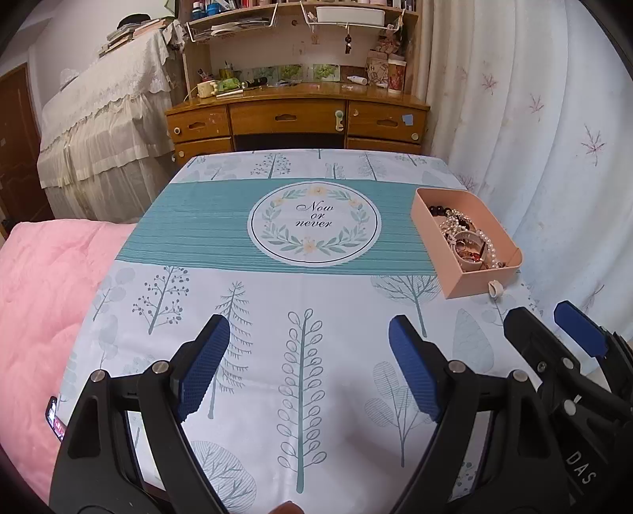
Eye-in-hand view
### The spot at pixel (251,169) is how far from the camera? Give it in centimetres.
49.0 centimetres

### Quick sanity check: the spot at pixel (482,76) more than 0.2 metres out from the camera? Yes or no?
yes

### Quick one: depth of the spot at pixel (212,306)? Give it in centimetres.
26.2 centimetres

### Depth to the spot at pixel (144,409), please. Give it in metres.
0.047 metres

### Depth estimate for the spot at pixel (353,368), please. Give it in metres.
0.212 metres

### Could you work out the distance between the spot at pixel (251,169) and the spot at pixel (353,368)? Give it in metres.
0.432 metres

